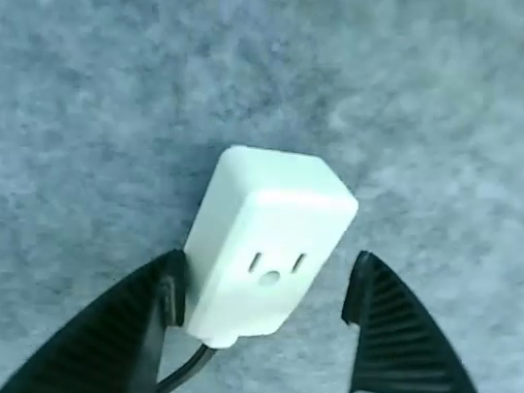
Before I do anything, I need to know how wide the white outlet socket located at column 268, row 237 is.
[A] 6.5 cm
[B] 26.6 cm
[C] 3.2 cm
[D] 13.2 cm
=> C
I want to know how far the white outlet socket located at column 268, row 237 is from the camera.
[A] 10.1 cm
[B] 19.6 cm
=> A
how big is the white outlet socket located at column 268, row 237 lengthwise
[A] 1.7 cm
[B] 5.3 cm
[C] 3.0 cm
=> B
